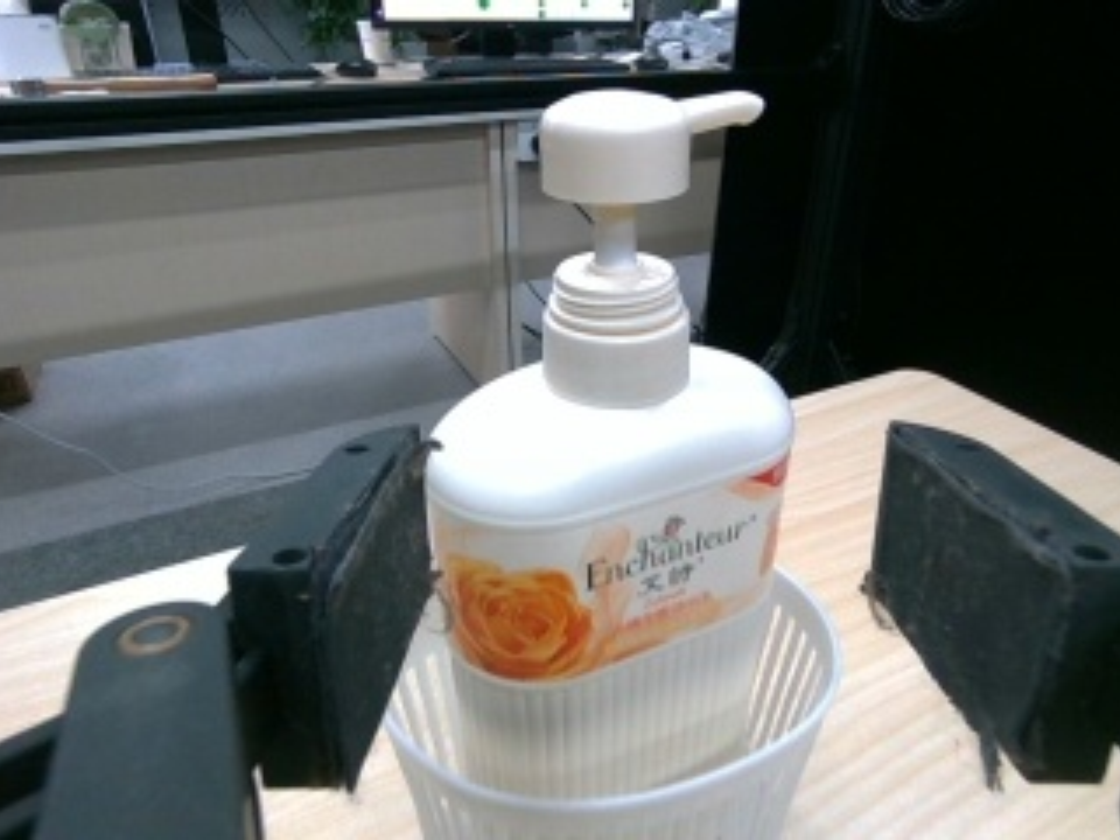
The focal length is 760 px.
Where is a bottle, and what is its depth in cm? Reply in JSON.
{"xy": [607, 470], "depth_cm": 16.9}
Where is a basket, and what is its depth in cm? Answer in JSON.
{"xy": [733, 799], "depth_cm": 20.3}
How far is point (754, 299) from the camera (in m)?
1.500
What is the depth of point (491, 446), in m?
0.171
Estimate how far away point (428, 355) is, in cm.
216.2
